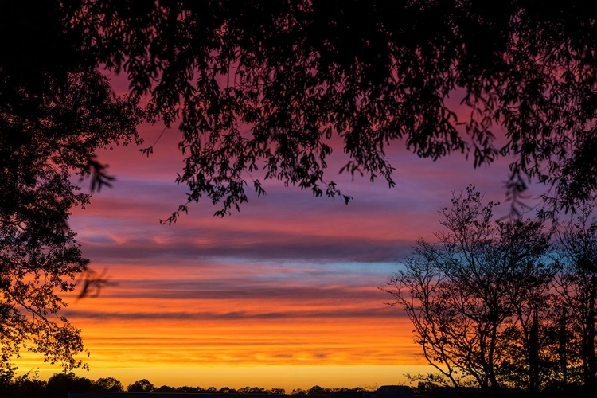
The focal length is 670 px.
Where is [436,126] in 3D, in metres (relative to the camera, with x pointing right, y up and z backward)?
(2.04, 1.07, -9.86)

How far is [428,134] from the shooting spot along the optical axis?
992 cm

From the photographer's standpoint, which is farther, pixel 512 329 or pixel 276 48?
pixel 512 329

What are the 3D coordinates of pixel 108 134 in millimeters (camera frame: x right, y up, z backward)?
(-5748, 1940, -20172)

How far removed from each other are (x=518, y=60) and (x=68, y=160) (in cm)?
1353

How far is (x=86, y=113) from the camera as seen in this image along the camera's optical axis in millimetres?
19875

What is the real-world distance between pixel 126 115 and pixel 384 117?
1119 centimetres

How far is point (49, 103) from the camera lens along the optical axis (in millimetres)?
18844

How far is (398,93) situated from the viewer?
409 inches

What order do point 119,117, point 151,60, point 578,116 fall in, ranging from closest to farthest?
point 151,60 → point 578,116 → point 119,117

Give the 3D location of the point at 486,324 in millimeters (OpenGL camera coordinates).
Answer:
(6000, -3996, -21234)

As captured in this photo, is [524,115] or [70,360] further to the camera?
[70,360]

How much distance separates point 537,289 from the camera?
2150 centimetres

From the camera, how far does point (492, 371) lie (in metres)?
21.4

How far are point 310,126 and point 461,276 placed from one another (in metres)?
12.2

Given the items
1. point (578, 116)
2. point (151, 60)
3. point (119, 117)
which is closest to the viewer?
point (151, 60)

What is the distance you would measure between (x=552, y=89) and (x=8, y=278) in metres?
16.4

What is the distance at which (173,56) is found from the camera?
9875 millimetres

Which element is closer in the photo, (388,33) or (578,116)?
(388,33)

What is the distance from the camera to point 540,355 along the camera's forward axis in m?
21.4

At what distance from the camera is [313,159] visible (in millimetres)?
11727

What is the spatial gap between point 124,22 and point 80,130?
429 inches

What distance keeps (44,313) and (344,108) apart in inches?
550
